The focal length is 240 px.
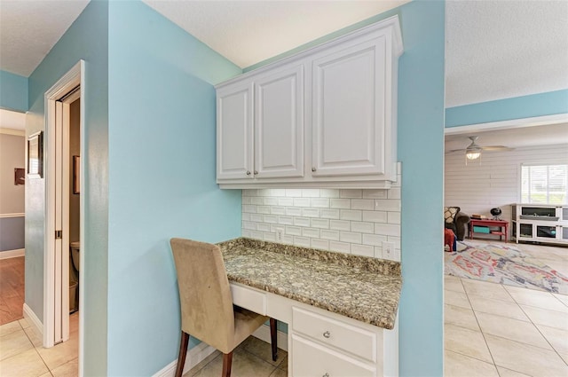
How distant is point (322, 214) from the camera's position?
1896 mm

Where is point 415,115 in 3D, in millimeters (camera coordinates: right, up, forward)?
(834, 460, 1508)

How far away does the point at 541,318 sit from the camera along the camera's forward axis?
2598 mm

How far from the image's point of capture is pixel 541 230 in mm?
5965

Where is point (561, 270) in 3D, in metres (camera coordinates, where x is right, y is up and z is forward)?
(4.77, -1.40, 4.10)

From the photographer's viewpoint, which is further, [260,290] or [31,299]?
[31,299]

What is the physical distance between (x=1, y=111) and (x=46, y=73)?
7.84 ft

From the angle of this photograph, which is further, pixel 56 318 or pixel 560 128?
pixel 560 128

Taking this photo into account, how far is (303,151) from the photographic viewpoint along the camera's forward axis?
1.62 meters

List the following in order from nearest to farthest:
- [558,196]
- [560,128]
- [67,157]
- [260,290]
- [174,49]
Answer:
[260,290]
[174,49]
[67,157]
[560,128]
[558,196]

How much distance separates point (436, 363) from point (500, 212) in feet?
23.2

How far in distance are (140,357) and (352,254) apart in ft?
5.16

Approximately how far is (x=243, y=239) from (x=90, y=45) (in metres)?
1.85

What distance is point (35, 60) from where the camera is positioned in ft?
7.21

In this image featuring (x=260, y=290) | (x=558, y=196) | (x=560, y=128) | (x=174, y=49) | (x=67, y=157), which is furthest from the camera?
(x=558, y=196)

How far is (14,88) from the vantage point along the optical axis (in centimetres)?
245

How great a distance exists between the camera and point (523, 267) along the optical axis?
13.9 ft

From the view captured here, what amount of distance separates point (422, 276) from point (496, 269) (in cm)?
396

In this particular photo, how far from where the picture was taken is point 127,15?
1495mm

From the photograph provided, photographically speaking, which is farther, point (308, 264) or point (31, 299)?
point (31, 299)

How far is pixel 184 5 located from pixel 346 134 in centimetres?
139

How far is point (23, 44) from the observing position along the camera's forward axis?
1956 millimetres

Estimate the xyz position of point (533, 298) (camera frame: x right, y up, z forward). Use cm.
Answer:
(322, -142, 307)
